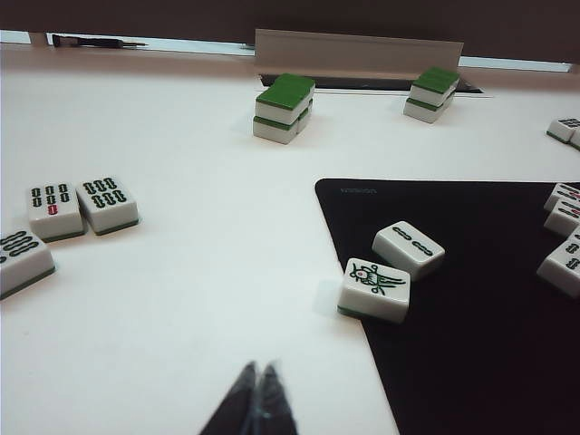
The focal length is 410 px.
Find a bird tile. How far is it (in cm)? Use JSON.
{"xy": [374, 290], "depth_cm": 26.3}
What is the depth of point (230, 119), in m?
0.505
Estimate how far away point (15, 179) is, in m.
0.356
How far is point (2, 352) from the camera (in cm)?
22.7
